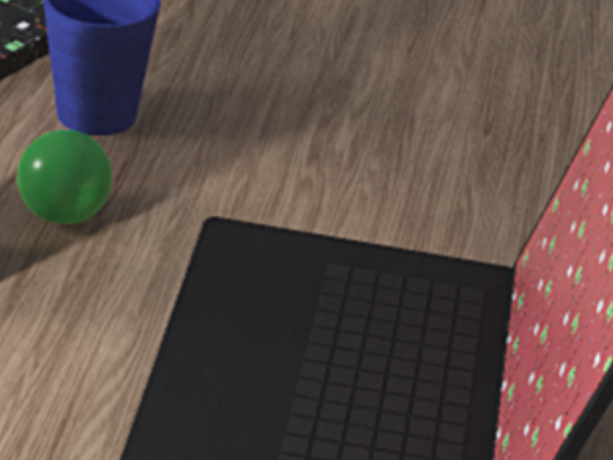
(1) How far off is the cup seen at (99, 54) from the spot at pixel (541, 459)?
A) 2.20 metres
B) 0.53 metres
C) 1.08 metres
Solution: B
(2) Depth estimate for the spot at pixel (482, 400), please.
A) 0.66 metres
B) 0.17 metres
C) 1.30 metres
D) 0.33 metres
Solution: C
(3) What depth would a depth sensor at the camera report for the cup seen at (99, 54)?
A) 0.90 metres
B) 1.48 metres
Solution: B
(4) Along the viewing direction, how far away is the laptop seen at (391, 386)?
A) 0.78 metres
B) 1.30 metres
C) 0.47 metres
Solution: B
